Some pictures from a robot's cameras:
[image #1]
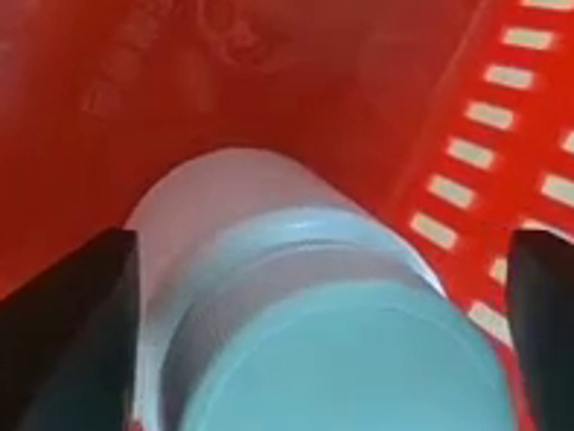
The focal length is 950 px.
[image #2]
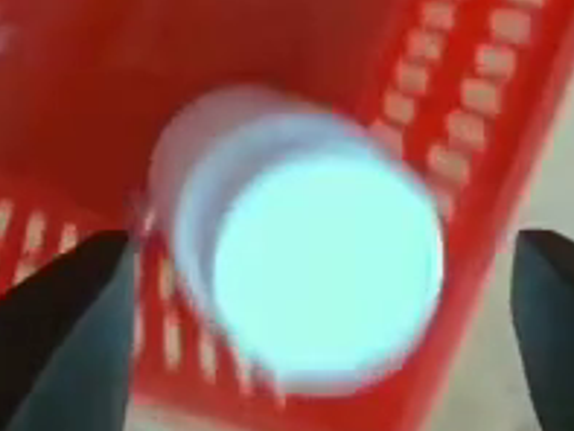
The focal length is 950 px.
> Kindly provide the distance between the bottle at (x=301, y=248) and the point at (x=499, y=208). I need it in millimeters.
about 49 millimetres
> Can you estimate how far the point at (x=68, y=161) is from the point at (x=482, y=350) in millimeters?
about 109 millimetres
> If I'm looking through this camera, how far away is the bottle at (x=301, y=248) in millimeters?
about 138 millimetres
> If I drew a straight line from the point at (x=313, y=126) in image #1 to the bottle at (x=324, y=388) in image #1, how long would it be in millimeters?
about 69 millimetres
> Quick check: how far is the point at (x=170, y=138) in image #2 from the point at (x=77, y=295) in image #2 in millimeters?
about 106 millimetres
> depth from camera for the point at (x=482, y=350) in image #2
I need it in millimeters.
about 234 millimetres
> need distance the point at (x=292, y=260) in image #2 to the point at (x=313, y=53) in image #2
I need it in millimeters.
about 80 millimetres
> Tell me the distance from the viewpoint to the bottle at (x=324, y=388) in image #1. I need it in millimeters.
about 101 millimetres
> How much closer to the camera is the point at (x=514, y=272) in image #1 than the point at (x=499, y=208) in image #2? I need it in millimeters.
63 millimetres
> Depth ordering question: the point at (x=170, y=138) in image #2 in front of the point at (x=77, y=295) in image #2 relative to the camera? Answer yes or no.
no
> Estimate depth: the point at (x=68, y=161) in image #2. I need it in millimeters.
about 198 millimetres
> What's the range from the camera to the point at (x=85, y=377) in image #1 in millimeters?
about 80 millimetres
